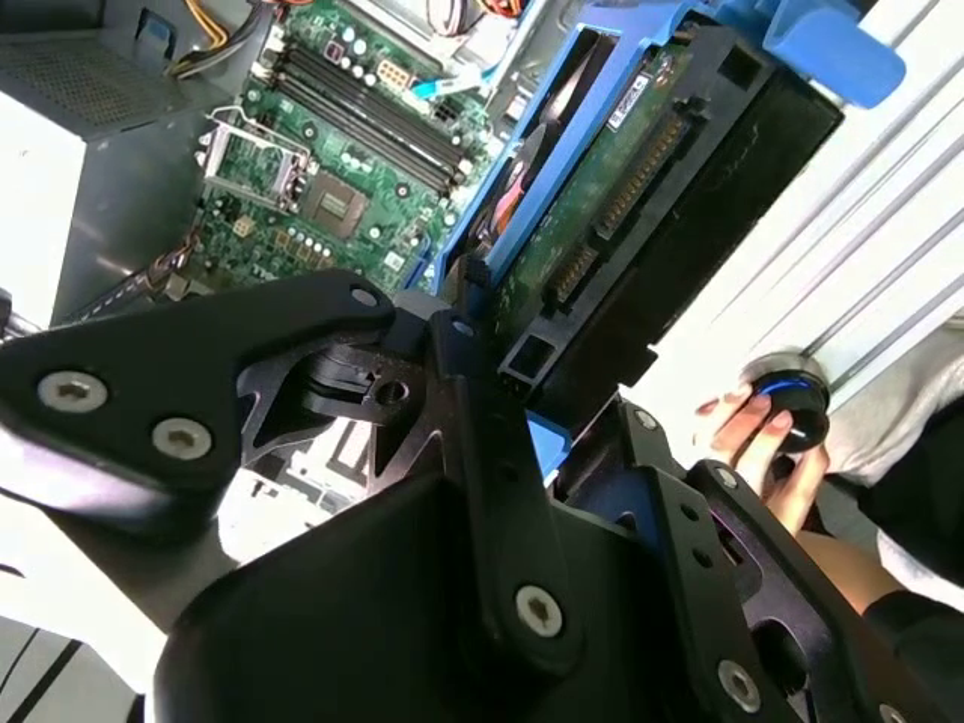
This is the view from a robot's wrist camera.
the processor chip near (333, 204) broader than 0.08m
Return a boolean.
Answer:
False
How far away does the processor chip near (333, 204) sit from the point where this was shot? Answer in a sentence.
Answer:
Looking through the camera, the processor chip near (333, 204) is about 17.2in away.
